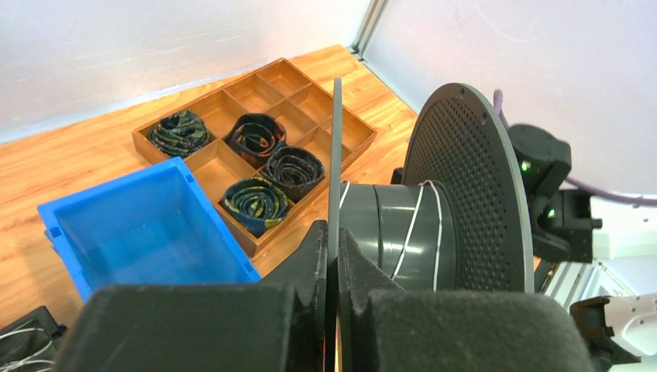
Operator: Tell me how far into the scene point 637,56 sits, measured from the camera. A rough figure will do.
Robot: 0.57 m
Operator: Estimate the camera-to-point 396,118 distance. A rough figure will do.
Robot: 0.80 m
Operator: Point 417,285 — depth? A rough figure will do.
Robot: 0.16 m
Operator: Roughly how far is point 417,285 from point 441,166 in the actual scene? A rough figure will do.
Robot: 0.06 m
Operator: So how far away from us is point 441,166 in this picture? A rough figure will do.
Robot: 0.18 m
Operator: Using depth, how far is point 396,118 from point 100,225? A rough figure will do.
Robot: 0.62 m
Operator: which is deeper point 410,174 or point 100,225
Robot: point 100,225
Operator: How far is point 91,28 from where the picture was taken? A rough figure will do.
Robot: 0.45 m
